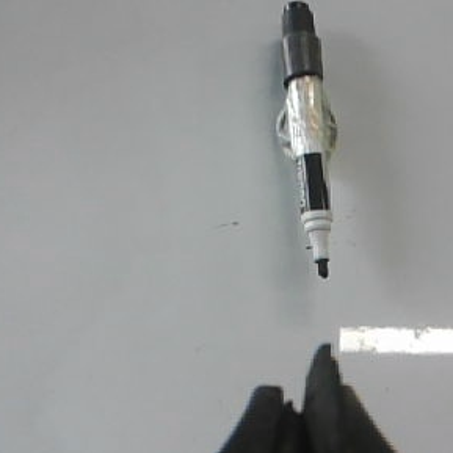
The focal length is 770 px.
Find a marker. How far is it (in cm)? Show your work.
Pixel: (308, 126)
Opposite edges: (307, 5), (307, 235)
Apparent size = 235 - 5 = 230 px
Actual size: about 11.2 cm
Depth = focal length * actual size / apparent size = 770 * 11.2 / 230 = 37.5 cm
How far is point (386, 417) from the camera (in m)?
0.36
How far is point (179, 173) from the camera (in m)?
0.39
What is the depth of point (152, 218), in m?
0.38
